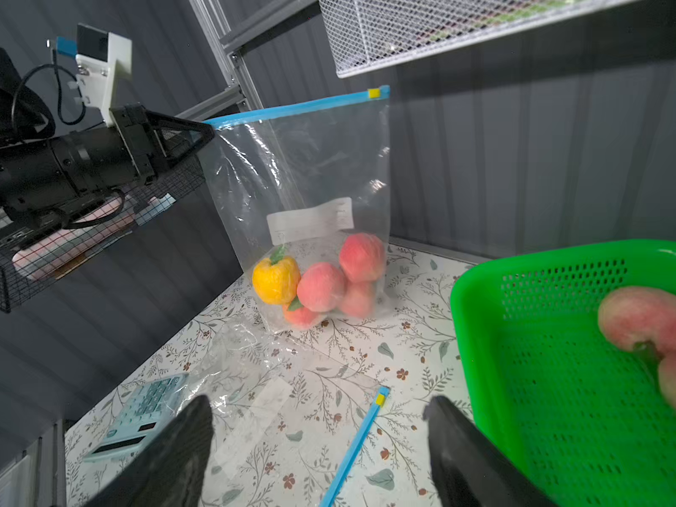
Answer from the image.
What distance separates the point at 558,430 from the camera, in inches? roughly 12.7 inches
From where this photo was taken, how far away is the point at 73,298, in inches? roughly 22.2 inches
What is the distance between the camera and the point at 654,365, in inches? roughly 12.9 inches
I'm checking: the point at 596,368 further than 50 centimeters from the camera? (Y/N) N
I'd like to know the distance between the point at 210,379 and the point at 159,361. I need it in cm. roughly 17.7 centimeters
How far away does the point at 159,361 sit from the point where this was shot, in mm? roughly 619 millimeters
